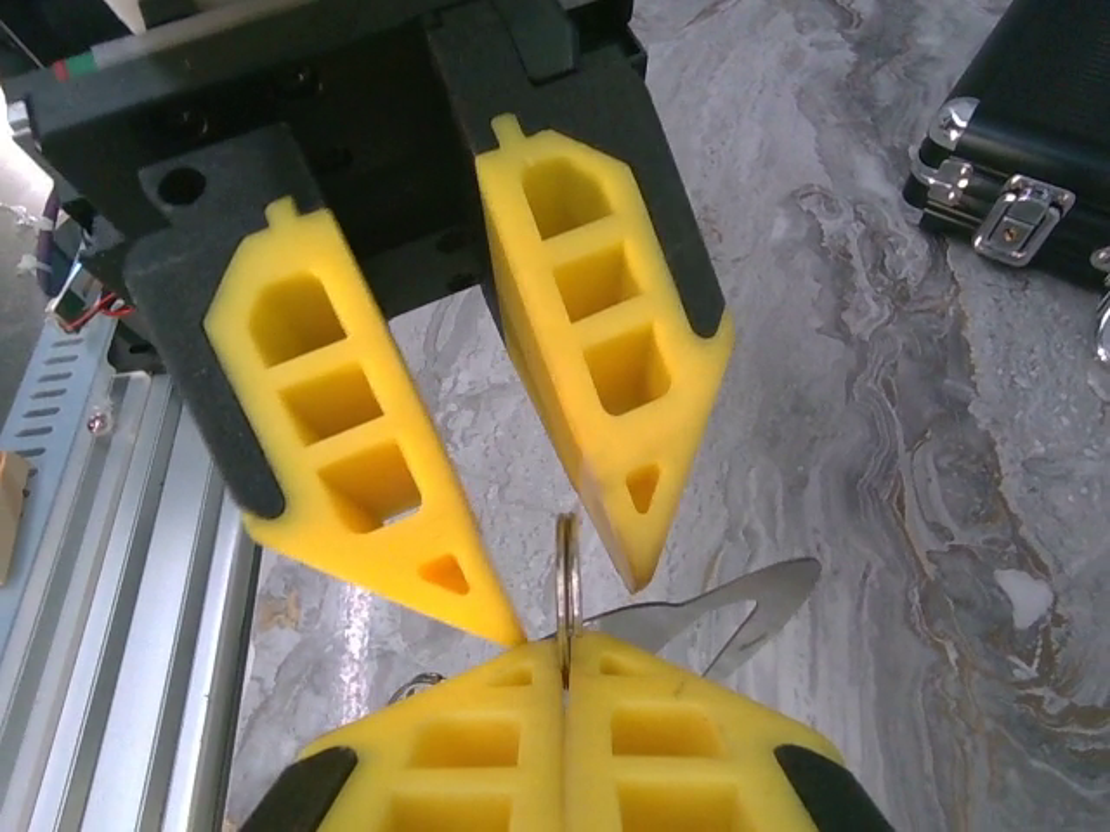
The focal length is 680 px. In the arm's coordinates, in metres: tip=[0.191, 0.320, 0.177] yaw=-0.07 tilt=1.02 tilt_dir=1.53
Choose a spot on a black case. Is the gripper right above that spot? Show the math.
Black case: pixel (1012, 163)
Spot straight below the gripper: (590, 781)
Gap right in the picture ≈ 0.188 m
Gap up in the picture ≈ 0.220 m
Picture right, in the arm's axes = (cos(yaw), sin(yaw)) = (cos(-0.07), sin(-0.07)) = (0.998, -0.070)
Picture up, in the arm's axes = (-sin(yaw), cos(yaw)) = (0.070, 0.998)
Move = gap right × picture right + gap up × picture up = 0.188 × (0.998, -0.070) + 0.220 × (0.070, 0.998) = (0.203, 0.206) m
Goal = tip + move = (0.191, 0.320) + (0.203, 0.206) = (0.394, 0.526) m
Distance to move = √(0.203² + 0.206²) = 0.289 m
Lined up (within 0.02 m)? 0.289 ≥ 0.02, so no
